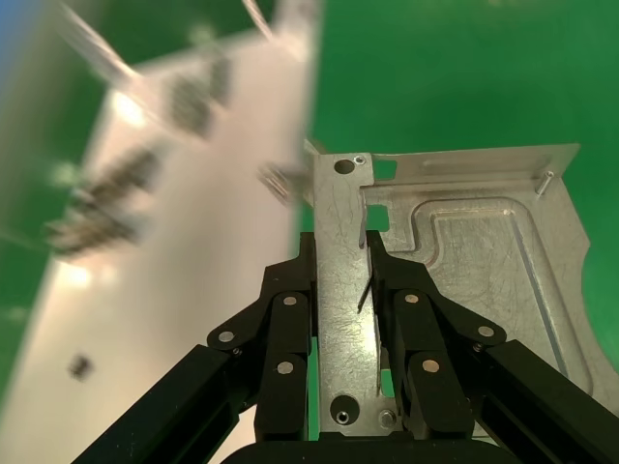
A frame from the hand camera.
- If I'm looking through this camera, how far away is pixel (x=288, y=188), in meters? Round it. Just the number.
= 0.45
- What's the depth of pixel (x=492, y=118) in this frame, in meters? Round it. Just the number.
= 0.40
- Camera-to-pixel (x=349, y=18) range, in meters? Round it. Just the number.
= 0.53
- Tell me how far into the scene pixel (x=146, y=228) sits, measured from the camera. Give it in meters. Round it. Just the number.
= 0.63
